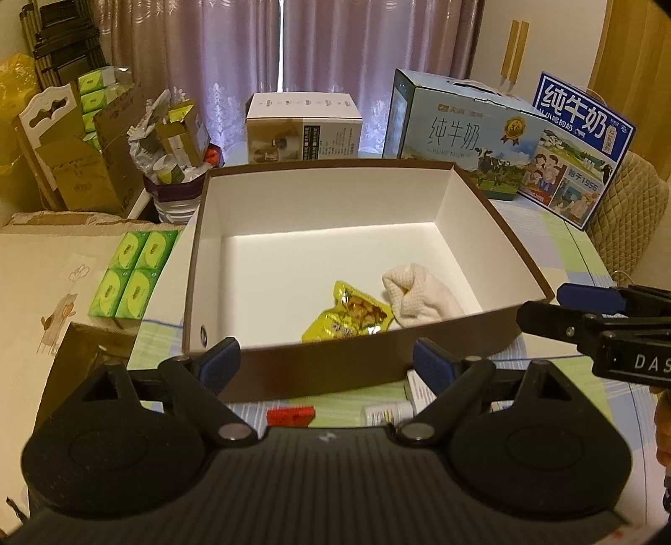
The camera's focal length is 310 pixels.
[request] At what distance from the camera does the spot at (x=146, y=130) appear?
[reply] Approximately 0.827 meters
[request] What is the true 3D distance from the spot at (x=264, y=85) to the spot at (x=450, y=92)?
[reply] Approximately 1.128 meters
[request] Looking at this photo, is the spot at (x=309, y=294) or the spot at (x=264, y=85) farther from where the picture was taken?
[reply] The spot at (x=264, y=85)
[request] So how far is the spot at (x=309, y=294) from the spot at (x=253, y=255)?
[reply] Approximately 0.099 meters
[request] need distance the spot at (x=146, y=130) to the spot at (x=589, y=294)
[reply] Approximately 1.124 meters
